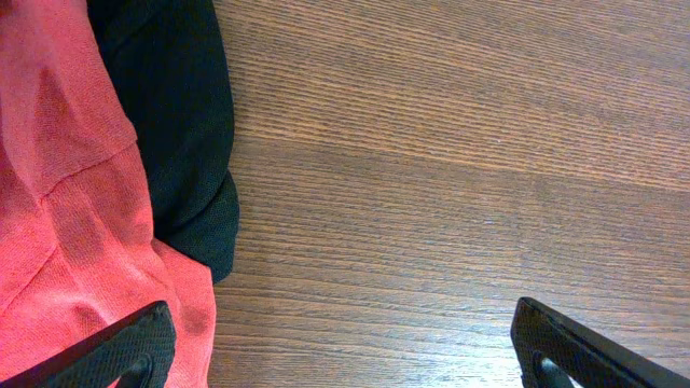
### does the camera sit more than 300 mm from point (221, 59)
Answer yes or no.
No.

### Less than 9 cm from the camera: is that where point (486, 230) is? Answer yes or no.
No.

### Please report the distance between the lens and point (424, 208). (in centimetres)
About 18.1 cm.

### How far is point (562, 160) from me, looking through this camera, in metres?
About 0.195 m.

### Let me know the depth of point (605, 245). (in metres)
About 0.200 m.

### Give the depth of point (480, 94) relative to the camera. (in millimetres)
About 187 mm.

